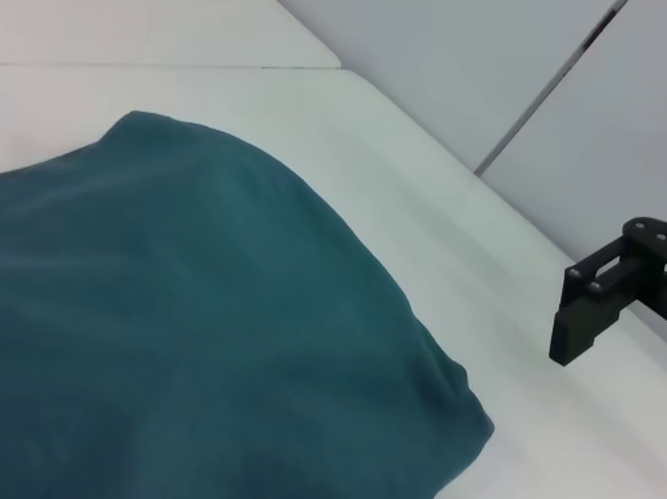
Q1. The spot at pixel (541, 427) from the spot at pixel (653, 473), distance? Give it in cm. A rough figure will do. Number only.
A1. 10

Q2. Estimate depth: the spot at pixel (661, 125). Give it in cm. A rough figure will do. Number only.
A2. 73

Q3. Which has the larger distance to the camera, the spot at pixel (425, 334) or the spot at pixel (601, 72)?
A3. spot at pixel (601, 72)

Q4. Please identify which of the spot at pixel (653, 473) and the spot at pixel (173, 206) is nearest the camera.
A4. spot at pixel (173, 206)

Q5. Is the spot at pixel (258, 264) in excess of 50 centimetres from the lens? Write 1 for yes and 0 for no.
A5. 0

